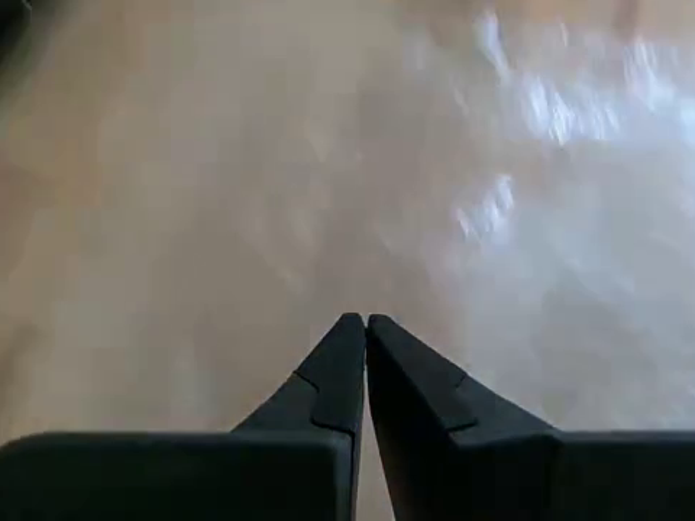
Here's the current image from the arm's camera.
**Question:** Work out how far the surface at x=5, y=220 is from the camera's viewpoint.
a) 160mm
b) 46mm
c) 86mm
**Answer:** a

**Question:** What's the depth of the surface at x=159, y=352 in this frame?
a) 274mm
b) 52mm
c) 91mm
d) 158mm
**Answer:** d

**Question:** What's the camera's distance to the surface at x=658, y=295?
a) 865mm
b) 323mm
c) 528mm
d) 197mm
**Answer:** d

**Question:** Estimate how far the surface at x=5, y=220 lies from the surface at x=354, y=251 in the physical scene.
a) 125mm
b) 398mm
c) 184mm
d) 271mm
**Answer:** a

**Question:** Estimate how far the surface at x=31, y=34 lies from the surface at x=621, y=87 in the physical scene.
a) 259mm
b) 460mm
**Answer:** a

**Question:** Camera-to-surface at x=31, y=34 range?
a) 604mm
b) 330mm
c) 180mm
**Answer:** c

